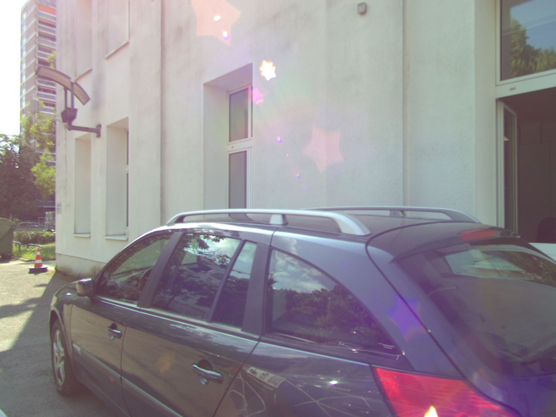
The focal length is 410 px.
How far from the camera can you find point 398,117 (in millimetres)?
3657

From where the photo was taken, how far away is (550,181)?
9.00ft

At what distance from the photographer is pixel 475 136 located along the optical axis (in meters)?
3.02

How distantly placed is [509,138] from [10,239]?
1542cm

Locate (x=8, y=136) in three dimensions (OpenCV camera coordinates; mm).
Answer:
(-34785, -8972, 56440)

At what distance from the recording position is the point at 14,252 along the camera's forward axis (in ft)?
46.8

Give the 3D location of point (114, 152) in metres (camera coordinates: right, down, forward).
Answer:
(-3.74, -1.25, 9.78)

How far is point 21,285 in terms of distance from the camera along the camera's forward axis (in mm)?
10103

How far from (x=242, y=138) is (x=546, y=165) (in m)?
3.62

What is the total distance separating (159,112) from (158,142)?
44.0 inches

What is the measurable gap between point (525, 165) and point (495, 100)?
531 mm

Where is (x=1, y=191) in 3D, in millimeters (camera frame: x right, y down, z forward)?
(-34357, -1995, 54404)

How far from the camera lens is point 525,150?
9.03 feet

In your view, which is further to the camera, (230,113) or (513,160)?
(230,113)

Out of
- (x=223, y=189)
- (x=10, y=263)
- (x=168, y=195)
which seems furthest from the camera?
(x=10, y=263)

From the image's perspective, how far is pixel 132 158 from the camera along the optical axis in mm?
8030

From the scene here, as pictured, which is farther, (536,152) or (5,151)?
(5,151)

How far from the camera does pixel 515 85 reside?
2.80 meters

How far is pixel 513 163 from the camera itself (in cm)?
282

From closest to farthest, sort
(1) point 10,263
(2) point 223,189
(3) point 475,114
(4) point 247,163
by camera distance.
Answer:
(3) point 475,114, (4) point 247,163, (2) point 223,189, (1) point 10,263

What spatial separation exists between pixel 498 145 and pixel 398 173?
928 mm

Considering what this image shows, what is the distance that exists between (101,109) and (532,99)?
722 centimetres

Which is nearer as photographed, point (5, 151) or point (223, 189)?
point (223, 189)
